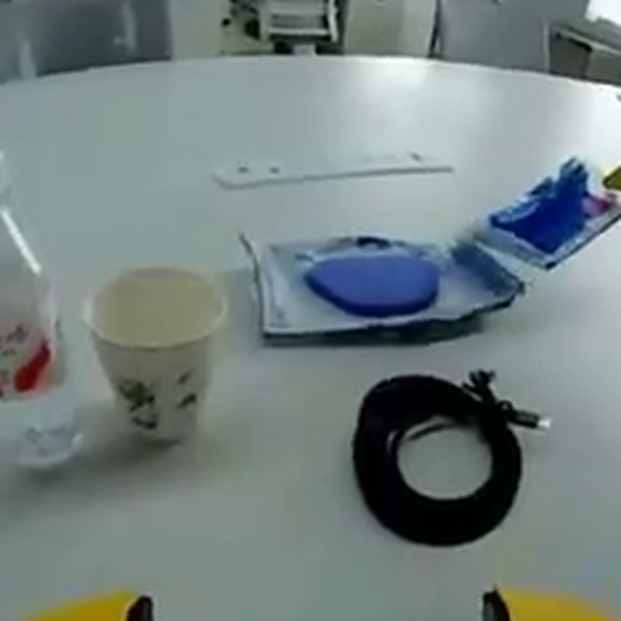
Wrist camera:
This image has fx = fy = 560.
With the photo rotated by two full turns, is the paper cup to the right or left of the white power strip?
(a) left (b) right
(a) left
Which has fewer pixel columns between it and the image's left edge: the paper cup or the white power strip?
(a) the white power strip (b) the paper cup
(b) the paper cup
Someone says the paper cup is farther from the camera than the white power strip. Are they right?
(a) yes (b) no
(b) no
What sign is the blue plastic bag near 423,272's horizontal offset from centre if leftward counts as positive, negative or positive?
(a) positive (b) negative
(b) negative
